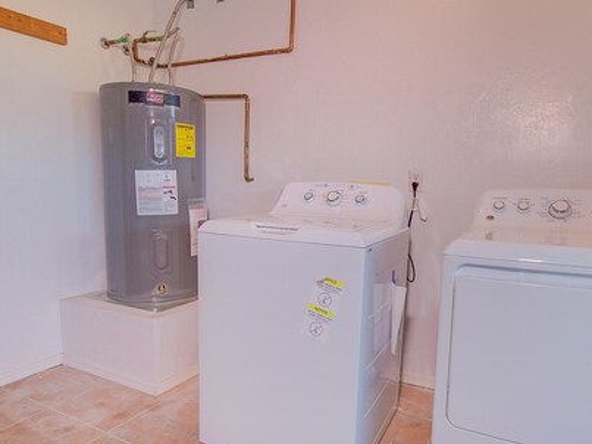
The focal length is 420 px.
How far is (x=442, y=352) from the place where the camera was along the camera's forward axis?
1150 millimetres

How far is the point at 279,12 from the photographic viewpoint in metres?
2.36

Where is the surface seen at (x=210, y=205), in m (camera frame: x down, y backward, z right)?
(-0.10, -2.67, -0.52)

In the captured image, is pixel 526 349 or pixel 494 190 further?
pixel 494 190

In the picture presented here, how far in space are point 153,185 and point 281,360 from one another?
1248 millimetres

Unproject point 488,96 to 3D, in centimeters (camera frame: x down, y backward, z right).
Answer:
(-56, -185, 86)

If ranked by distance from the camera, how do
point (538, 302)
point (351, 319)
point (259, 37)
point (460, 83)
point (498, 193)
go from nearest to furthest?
point (538, 302)
point (351, 319)
point (498, 193)
point (460, 83)
point (259, 37)

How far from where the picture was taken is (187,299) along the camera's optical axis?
2344 millimetres

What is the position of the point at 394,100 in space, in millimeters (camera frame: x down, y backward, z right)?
(-587, -2054, 486)

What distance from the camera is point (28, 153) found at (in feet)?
7.25

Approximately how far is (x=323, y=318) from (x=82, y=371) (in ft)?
5.39

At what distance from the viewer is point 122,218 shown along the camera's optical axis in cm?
223

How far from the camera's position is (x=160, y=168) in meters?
2.21

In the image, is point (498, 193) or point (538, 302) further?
point (498, 193)

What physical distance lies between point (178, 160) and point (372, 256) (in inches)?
53.2

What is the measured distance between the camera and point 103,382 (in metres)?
2.14

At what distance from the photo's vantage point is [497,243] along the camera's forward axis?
1.08 metres

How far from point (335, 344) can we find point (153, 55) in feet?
7.49

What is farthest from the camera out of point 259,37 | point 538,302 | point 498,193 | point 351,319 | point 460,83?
point 259,37

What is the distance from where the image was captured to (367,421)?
1400 mm

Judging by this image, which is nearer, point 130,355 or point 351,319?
point 351,319

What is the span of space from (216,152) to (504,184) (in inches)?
64.5

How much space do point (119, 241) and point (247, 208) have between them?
713mm
